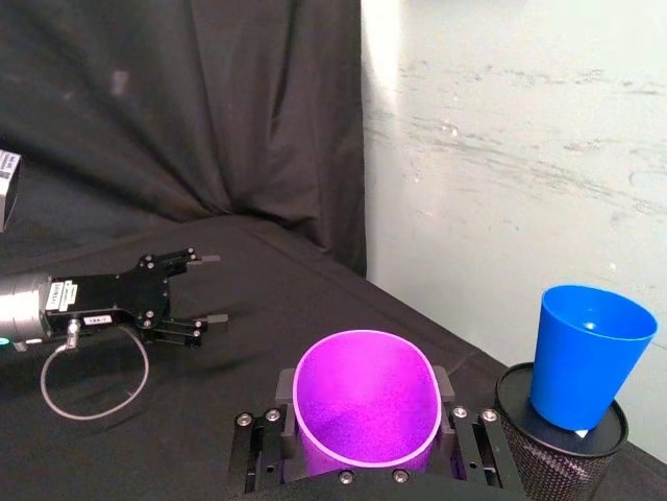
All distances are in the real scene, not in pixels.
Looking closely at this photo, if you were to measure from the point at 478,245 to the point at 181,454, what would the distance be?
24.53 inches

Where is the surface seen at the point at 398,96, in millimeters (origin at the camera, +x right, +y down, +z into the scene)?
(138, -324, 860)

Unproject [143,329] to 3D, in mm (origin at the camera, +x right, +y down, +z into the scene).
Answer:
(-164, 68, 355)

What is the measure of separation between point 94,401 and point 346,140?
639 millimetres

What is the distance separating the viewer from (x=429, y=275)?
920 millimetres

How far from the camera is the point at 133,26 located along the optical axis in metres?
0.644

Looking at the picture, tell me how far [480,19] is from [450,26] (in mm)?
62

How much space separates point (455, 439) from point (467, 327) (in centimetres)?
77.9

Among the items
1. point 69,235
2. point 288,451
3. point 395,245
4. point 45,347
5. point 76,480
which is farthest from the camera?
point 395,245

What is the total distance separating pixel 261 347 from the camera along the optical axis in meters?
0.489

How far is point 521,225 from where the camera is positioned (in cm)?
70.1

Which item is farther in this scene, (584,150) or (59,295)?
(584,150)

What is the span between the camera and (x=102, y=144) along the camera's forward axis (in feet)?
2.255

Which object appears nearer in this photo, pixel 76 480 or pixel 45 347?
pixel 76 480

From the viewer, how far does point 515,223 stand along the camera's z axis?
2.326 feet

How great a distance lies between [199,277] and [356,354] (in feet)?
1.687

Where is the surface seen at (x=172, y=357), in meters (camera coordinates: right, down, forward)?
(-0.184, 0.122, 0.469)

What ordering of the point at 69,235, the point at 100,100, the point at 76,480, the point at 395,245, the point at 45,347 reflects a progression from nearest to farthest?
the point at 76,480, the point at 45,347, the point at 100,100, the point at 69,235, the point at 395,245

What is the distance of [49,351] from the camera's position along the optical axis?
0.476 meters

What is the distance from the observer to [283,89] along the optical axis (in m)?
0.757

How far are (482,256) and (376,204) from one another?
313mm

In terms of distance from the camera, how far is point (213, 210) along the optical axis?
835 millimetres

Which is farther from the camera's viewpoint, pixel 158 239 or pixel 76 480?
pixel 158 239
